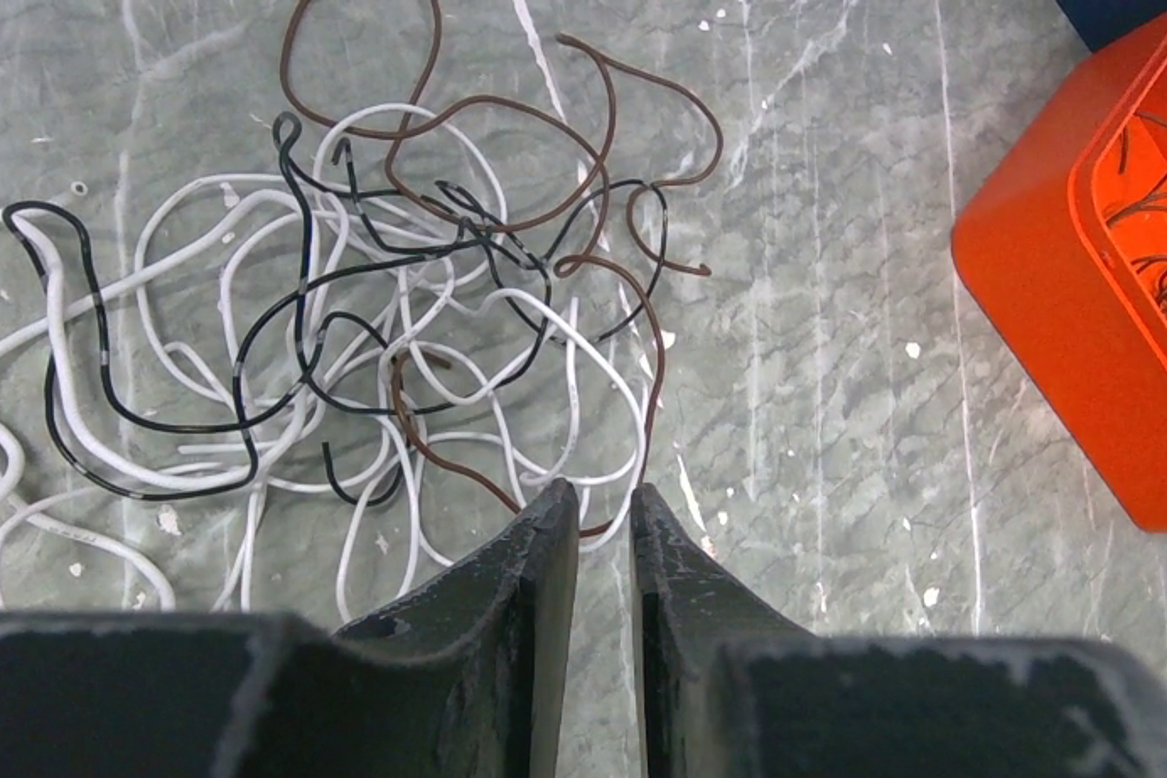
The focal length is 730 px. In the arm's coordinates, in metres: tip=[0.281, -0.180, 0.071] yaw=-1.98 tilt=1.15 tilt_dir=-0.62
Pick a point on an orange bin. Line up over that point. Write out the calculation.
Orange bin: at (1147, 397)
Spot straight below the gripper: (511, 513)
Offset right in the image ≈ 0.243 m
Offset up in the image ≈ 0.054 m
Image right, in the arm's axes = (cos(yaw), sin(yaw)) = (cos(-1.98), sin(-1.98)) = (-0.398, -0.917)
Image up, in the arm's axes = (-sin(yaw), cos(yaw)) = (0.917, -0.398)
Move = offset right × image right + offset up × image up = 0.243 × (-0.398, -0.917) + 0.054 × (0.917, -0.398) = (-0.047, -0.244) m
Target = tip + move = (0.281, -0.180) + (-0.047, -0.244) = (0.234, -0.424) m
Length of the move = √((-0.047)² + (-0.244)²) = 0.248 m
Lined up before the move (within 0.02 m)? 0.248 ≥ 0.02, so no
